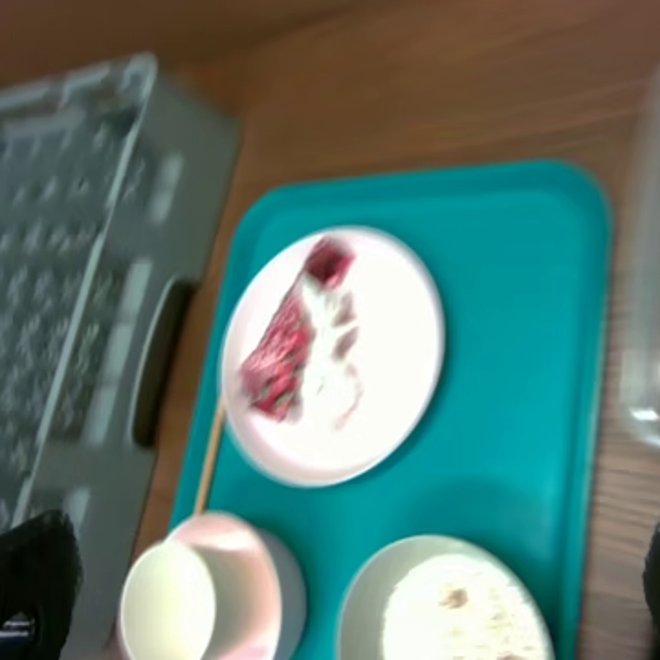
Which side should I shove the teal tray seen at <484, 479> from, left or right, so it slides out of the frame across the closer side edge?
left
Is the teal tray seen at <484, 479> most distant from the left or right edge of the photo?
left
